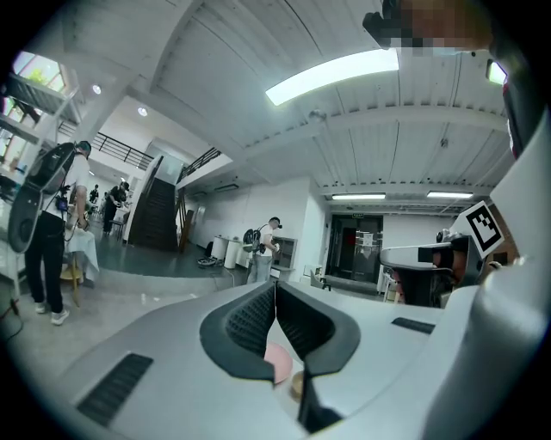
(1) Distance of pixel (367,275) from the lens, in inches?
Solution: 168.7 in or so.
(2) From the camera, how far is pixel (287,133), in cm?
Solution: I'd say 205.2 cm.
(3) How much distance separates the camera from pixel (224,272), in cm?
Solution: Pixel (224,272) sits about 286.9 cm away.
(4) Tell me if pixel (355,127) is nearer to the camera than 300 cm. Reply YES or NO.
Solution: YES
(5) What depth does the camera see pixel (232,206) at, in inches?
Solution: It's about 189.6 in away.
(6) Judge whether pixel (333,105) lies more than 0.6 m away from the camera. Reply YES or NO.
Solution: YES
